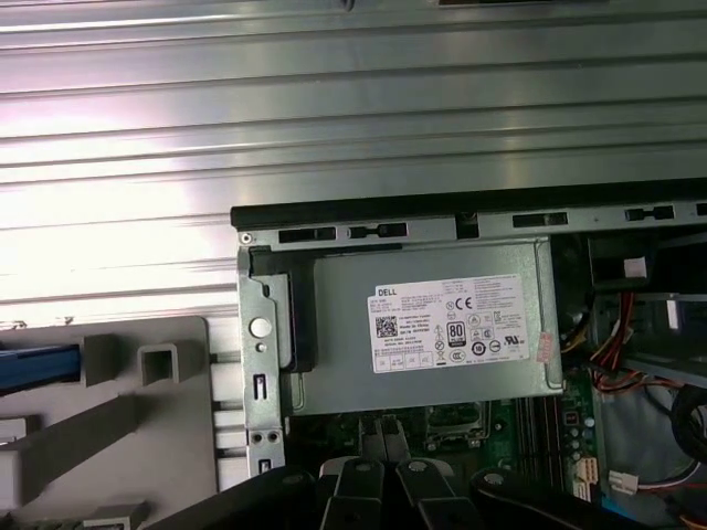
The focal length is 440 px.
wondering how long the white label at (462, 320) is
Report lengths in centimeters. 7.7 cm
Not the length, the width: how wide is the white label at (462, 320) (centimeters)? 4.2 cm
